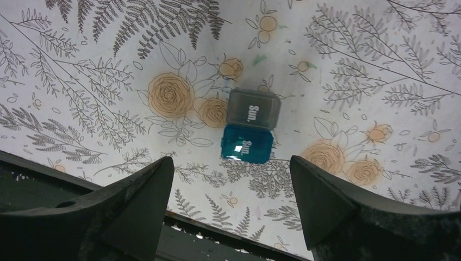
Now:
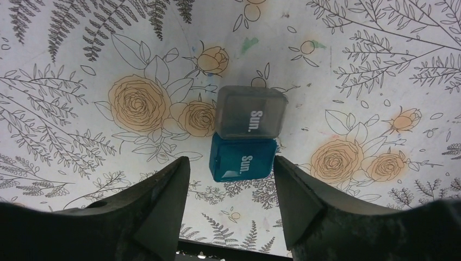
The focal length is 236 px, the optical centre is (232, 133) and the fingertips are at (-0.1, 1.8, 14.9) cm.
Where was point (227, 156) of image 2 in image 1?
[231, 139]
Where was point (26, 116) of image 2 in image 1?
[84, 94]
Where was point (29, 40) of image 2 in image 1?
[101, 40]
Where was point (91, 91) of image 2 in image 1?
[136, 81]
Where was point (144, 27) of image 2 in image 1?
[184, 39]
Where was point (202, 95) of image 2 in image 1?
[219, 94]
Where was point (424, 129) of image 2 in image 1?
[395, 142]
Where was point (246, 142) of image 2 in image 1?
[247, 130]
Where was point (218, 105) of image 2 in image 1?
[229, 102]
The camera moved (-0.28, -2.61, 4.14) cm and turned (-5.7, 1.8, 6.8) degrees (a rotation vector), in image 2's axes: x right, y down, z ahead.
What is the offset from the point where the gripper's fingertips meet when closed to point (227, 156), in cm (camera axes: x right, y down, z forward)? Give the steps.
Match in image 1: (231, 139)
Lens distortion: small
Without the rotation = (231, 139) rotated by (5.7, -1.8, -6.8) degrees = (223, 116)
Parallax in y = 116 - 156 = -40 px
Pixels from centre = 116 - 133 = -17 px
Depth = (focal length × move down - pixels from centre × move ahead) / parallax = (236 × (-2.61) - (-17) × 4.14) / (-40) = (-615.96 - (-70.38)) / (-40) = -545.58 / (-40) = 13.6 cm
Right of the camera = (x - centre x) × depth / focal length = (227 - 232) × 13.6 / 236 = -0.3 cm
Down from the camera = (y - centre y) × depth / focal length = (156 - 133) × 13.6 / 236 = 1.3 cm
Offset = (right, down, depth) - fingertips = (-0.3, 1.3, 13.6) - (-0.1, 1.8, 14.9) = (-0.2, -0.5, -1.3) cm
Would the fingertips close on that exact spot? maybe
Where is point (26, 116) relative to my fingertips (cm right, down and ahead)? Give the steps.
Match in image 1: (84, 94)
Lens distortion: small
Without the rotation = (84, 94) rotated by (5.7, -1.8, -6.8) degrees = (65, 88)
Parallax in x = 65 - 26 = 39 px
Pixels from centre = 65 - 232 = -167 px
Depth = (focal length × move right - pixels from centre × move ahead) / parallax = (236 × (-0.28) - (-167) × 4.14) / 39 = (-66.08 - (-691.38)) / 39 = 625.3 / 39 = 16.0 cm
Right of the camera ≈ -14.2 cm
Down from the camera ≈ -1.2 cm
Offset = (right, down, depth) - fingertips = (-14.2, -1.2, 16.0) - (-0.1, 1.8, 14.9) = (-14.1, -3.0, 1.1) cm
Would the fingertips close on that exact spot? no
